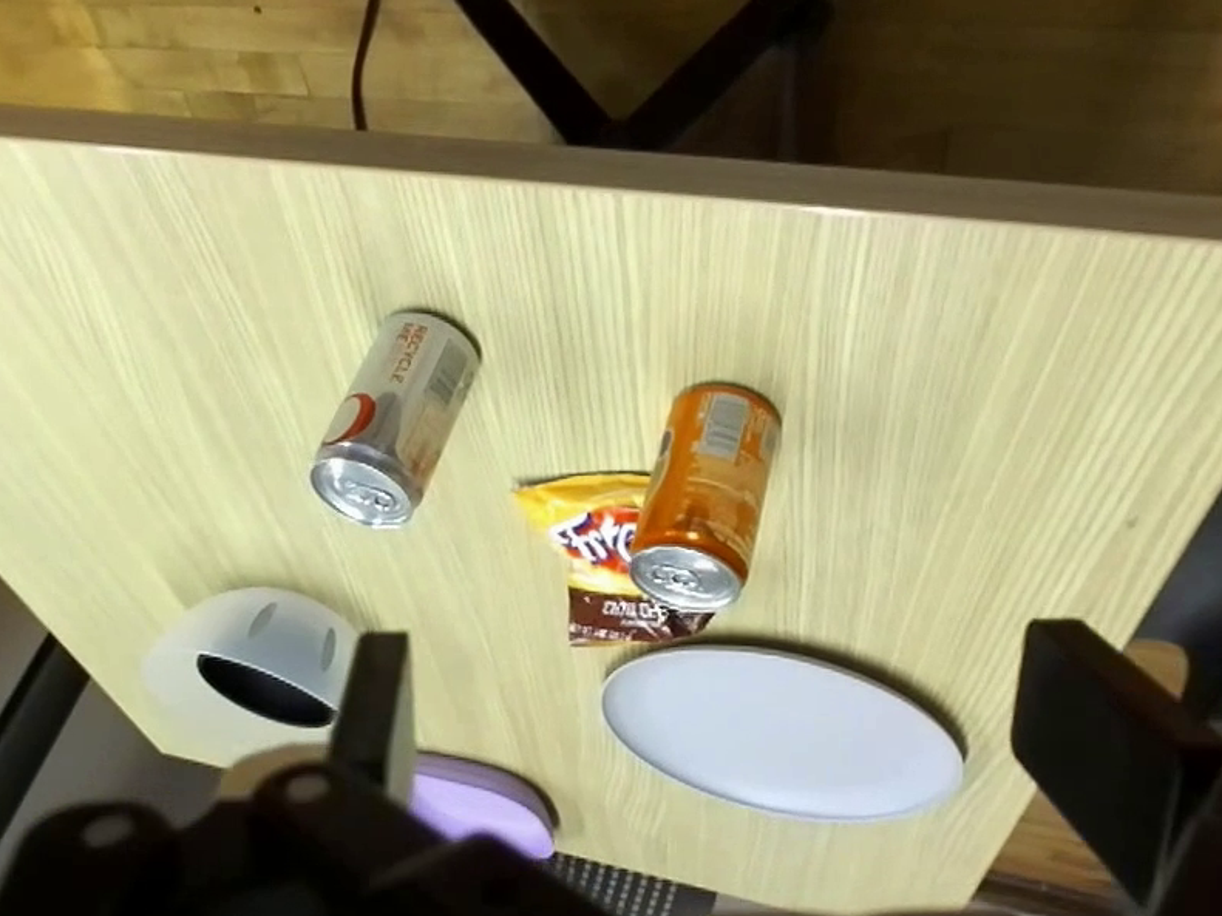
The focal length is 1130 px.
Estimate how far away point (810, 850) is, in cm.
100.9
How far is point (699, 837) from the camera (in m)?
1.06
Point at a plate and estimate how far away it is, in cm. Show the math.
Location: (782, 734)
Edges: (605, 682), (963, 772)
Size in the image = √((963 - 605)² + (772 - 682)²) = 369 px
Actual size ≈ 25.1 cm
Distance from the camera = focal length × actual size / size in the image = 1130 × 25.1 / 369 = 76.9 cm
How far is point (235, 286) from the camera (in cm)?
59.0
